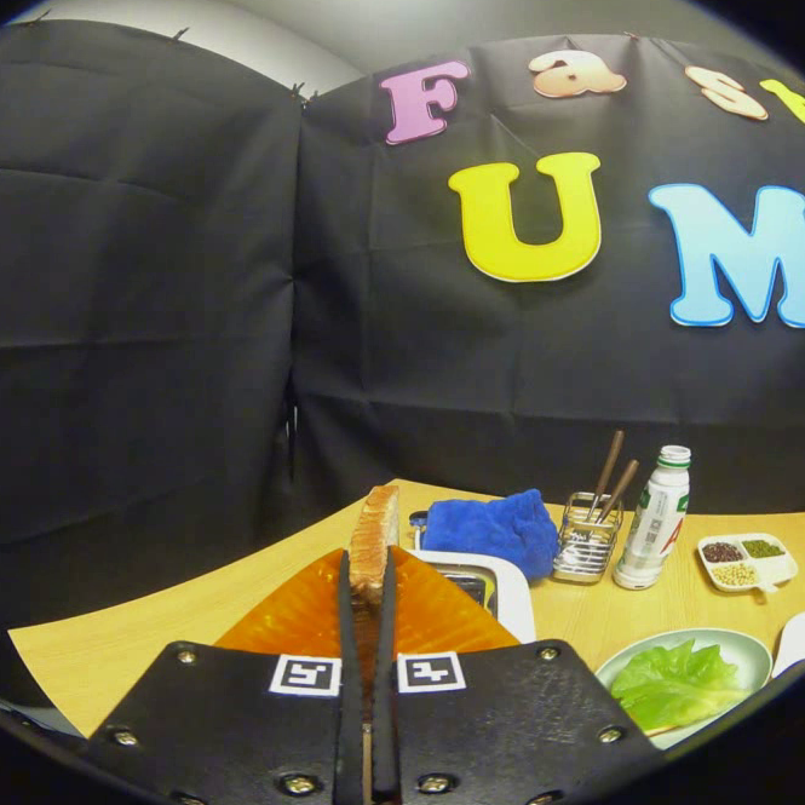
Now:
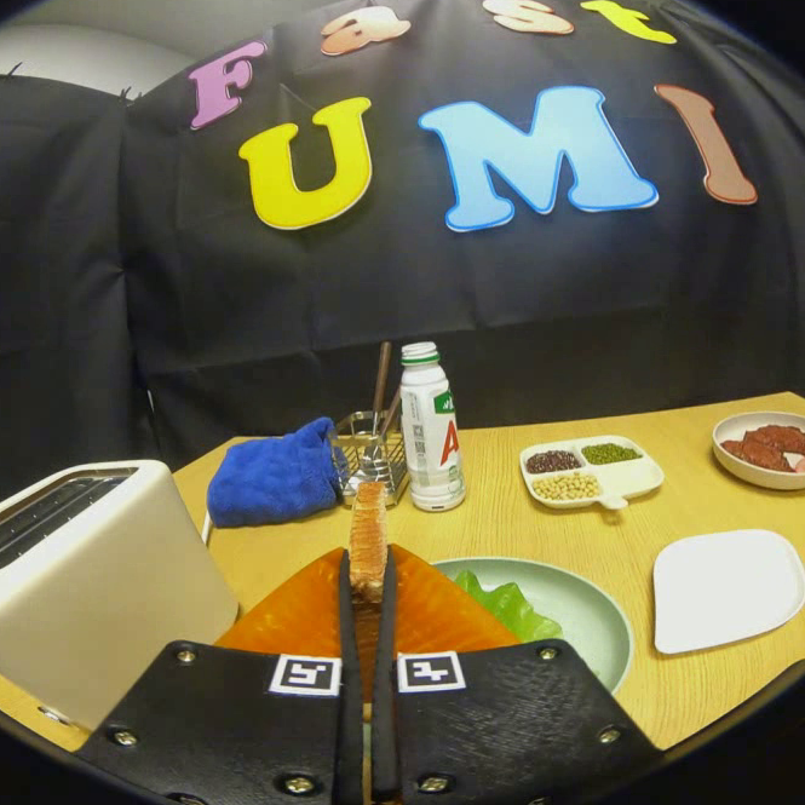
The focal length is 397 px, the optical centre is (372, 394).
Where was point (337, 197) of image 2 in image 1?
[561, 259]
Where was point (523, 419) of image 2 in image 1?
[698, 510]
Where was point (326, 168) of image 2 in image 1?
[551, 224]
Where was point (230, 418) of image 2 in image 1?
[392, 457]
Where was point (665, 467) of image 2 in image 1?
[798, 563]
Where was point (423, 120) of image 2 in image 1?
[652, 195]
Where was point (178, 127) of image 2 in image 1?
[370, 138]
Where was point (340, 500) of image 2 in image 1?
[551, 573]
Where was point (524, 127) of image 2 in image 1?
[747, 226]
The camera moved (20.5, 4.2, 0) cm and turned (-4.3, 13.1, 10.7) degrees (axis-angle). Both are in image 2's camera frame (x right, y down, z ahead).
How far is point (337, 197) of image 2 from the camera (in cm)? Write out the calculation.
Same point in image 1: (561, 259)
Lens distortion: too large to triangulate
Estimated depth ≈ 66.5 cm
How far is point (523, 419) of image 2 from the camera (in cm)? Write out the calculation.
Same point in image 1: (698, 510)
Lens distortion: too large to triangulate
Estimated depth ≈ 63.1 cm
